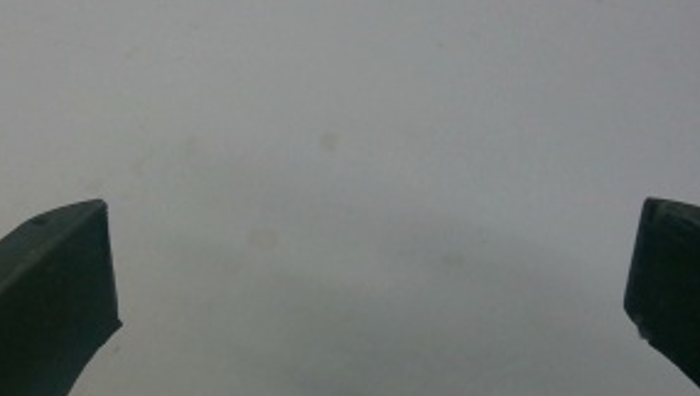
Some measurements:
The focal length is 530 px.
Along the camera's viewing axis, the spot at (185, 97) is 195 mm out.
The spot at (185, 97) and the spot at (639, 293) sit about 160 mm from each other.
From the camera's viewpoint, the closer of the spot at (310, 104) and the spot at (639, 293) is the spot at (639, 293).
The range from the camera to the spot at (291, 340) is 152 mm.
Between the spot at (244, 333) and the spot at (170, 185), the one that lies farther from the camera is the spot at (170, 185).
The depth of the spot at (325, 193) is 176 mm.
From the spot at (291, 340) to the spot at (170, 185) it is 66 mm.
